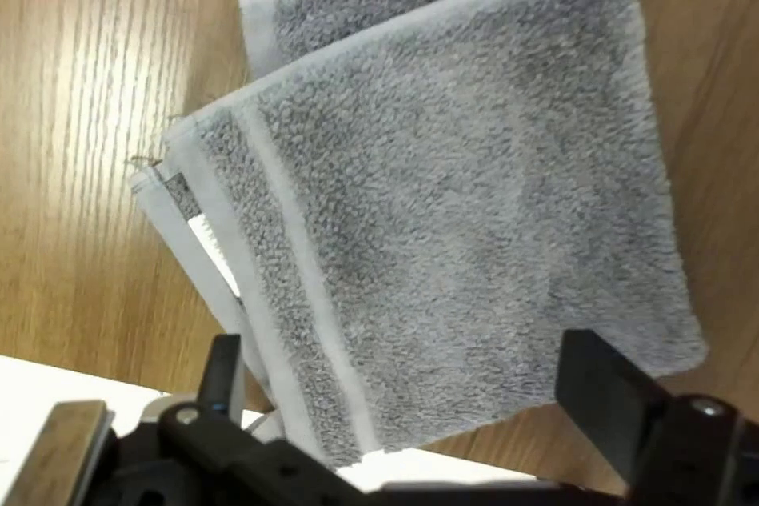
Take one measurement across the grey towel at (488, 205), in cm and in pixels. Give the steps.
Actual size ≈ 17.4 cm
Edge pixels: (236, 276), (661, 157)
Apparent size = √((661 − 236)² + (276 − 157)²) = 441 px
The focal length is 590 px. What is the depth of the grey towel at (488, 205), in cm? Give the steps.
Distance from the camera = focal length × actual size / apparent size = 590 × 17.4 / 441 = 23.3 cm
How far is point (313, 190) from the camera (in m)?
0.235
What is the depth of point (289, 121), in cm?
22.5
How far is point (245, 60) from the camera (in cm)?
22.3
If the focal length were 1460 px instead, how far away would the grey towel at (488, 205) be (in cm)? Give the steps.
Distance from the camera = focal length × actual size / apparent size = 1460 × 17.4 / 441 = 57.6 cm
